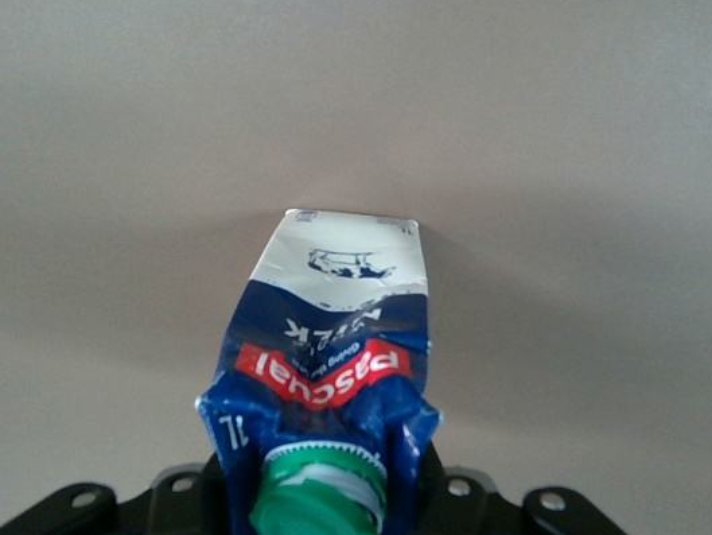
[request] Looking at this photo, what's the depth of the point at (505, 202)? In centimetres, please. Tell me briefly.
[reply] Roughly 29.0 centimeters from the viewpoint.
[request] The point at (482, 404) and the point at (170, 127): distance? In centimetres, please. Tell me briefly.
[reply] Best guess: 25.1 centimeters.
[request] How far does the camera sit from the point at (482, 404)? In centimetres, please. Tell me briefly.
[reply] Estimated at 33.3 centimeters.
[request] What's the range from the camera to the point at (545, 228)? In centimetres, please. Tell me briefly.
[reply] Close to 29.3 centimeters.
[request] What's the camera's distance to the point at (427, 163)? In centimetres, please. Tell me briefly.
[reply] 28.5 centimeters or so.
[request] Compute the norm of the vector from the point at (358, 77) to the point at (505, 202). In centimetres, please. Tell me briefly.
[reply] Just about 10.6 centimeters.
